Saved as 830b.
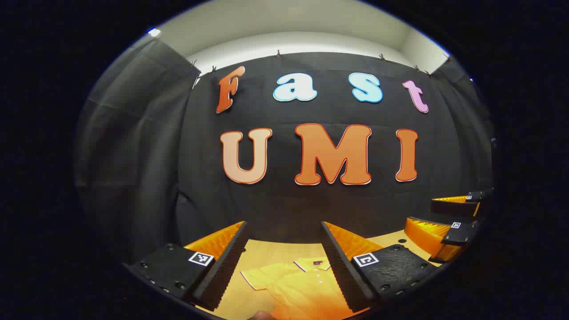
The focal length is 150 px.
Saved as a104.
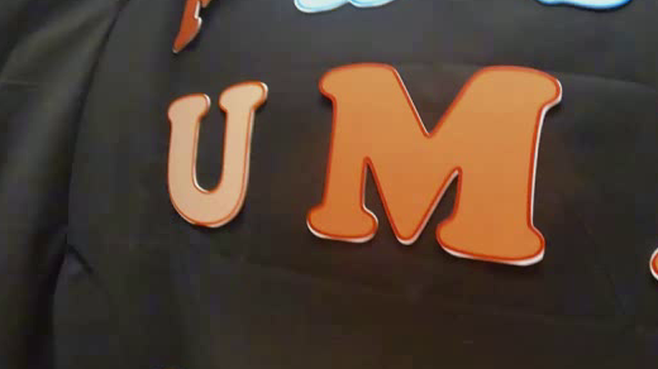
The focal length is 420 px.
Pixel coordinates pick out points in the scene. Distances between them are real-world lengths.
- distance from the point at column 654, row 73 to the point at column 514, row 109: 21.1 cm
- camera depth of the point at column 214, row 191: 70.7 cm
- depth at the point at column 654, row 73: 39.4 cm
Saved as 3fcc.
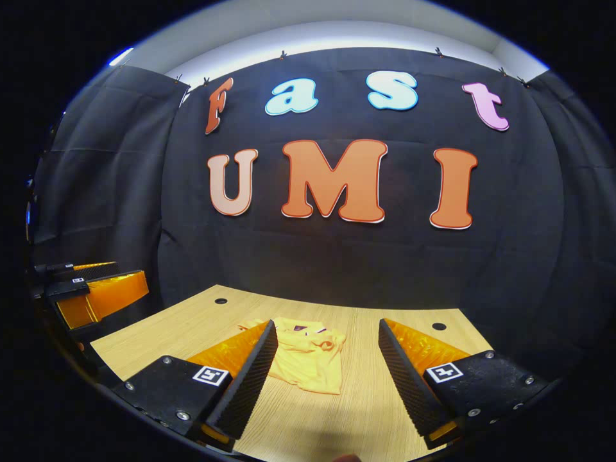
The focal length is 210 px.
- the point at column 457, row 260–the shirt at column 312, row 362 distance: 56.5 cm
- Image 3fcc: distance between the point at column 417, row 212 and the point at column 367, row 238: 18.0 cm
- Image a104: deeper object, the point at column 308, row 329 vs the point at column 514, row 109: the point at column 308, row 329
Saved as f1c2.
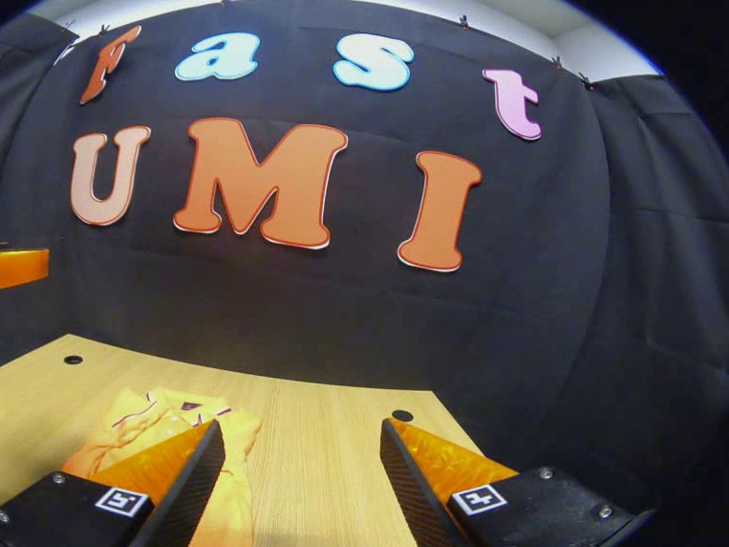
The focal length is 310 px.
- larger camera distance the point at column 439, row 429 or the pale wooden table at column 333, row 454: the point at column 439, row 429
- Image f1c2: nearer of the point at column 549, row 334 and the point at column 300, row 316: the point at column 300, row 316
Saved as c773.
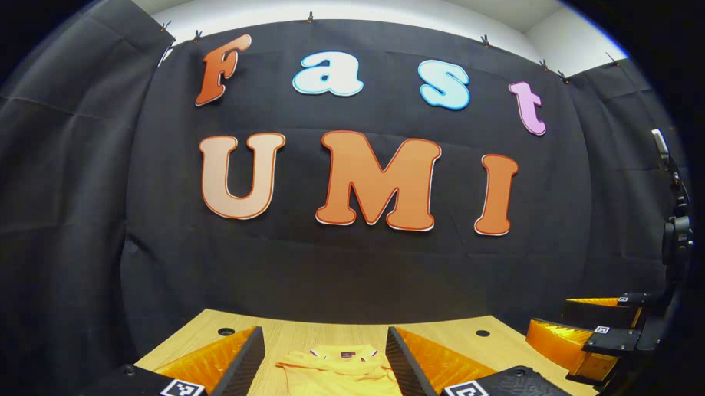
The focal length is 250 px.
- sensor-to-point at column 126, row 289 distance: 46.3 cm
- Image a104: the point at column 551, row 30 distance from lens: 46.7 cm
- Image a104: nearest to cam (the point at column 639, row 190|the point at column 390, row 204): the point at column 639, row 190
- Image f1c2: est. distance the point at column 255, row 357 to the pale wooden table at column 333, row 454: 33.6 cm
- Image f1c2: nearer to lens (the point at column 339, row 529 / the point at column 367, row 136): the point at column 339, row 529
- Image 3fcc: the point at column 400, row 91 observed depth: 47.8 cm
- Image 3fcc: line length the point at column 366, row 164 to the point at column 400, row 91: 33.9 cm
